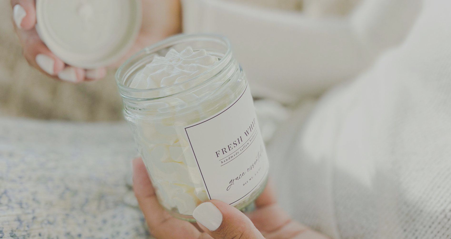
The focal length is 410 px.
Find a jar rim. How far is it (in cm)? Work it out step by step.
Position in the image: (164, 45)
Edge pixels: (116, 80), (229, 42)
Span in the image = √((229 − 116)² + (80 − 42)²) = 119 px
True span ≈ 7.2 cm
Distance from the camera = focal length × true span ÷ span in the image = 410 × 7.2 ÷ 119 = 24.8 cm
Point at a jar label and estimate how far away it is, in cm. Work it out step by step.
Position in the image: (230, 151)
Edge pixels: (229, 203), (246, 85)
Span in the image = √((246 − 229)² + (203 − 85)²) = 119 px
True span ≈ 6.3 cm
Distance from the camera = focal length × true span ÷ span in the image = 410 × 6.3 ÷ 119 = 21.7 cm
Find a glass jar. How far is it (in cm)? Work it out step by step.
Position in the image: (197, 129)
Edge pixels: (164, 40), (240, 209)
Span in the image = √((240 − 164)² + (209 − 40)²) = 185 px
True span ≈ 9.6 cm
Distance from the camera = focal length × true span ÷ span in the image = 410 × 9.6 ÷ 185 = 21.3 cm
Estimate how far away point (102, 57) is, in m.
0.292
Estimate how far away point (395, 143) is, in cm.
28.3
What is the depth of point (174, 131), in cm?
20.0
